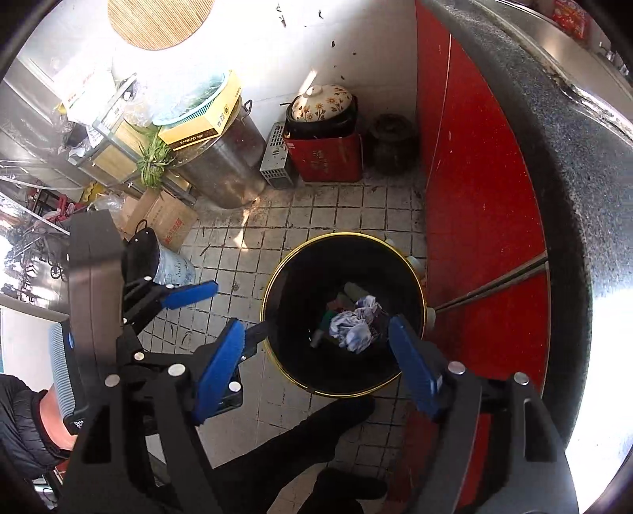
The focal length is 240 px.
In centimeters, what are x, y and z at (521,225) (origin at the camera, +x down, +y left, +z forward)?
(-3.0, -18.1, 15.9)

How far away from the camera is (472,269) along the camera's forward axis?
0.29 metres

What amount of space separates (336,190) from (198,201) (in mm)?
765

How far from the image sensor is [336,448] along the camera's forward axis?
0.68 m

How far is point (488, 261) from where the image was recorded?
0.24 metres

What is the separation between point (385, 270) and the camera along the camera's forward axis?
1.401 feet

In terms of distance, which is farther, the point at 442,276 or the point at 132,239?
the point at 132,239

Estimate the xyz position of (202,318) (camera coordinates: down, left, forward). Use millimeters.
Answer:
(263, 513, 970)

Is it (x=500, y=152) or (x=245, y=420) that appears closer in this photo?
(x=500, y=152)

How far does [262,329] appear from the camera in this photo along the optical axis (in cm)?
18.2

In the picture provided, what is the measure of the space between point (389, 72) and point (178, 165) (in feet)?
2.82

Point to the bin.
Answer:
[356, 328]

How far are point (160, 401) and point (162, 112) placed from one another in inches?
34.30

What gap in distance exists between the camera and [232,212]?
43.20 inches

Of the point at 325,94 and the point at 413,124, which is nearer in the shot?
the point at 325,94

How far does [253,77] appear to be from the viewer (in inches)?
29.57

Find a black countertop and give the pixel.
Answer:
[554, 158]

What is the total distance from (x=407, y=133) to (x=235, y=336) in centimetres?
89.9

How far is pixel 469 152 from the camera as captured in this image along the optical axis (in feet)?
0.93
